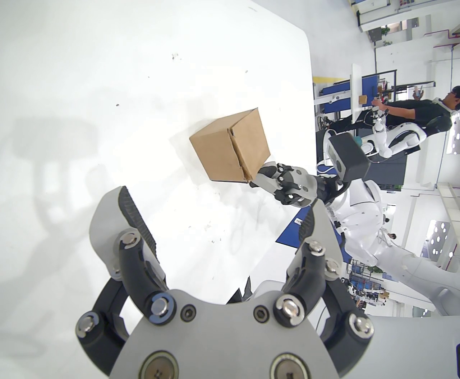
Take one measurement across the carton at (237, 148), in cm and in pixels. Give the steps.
Actual size ≈ 11.1 cm
Edges: (199, 160), (266, 141)
Size in the image = √((266 − 199)² + (160 − 141)²) = 70 px
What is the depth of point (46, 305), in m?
0.157
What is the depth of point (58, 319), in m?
0.164
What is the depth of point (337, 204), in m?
0.322
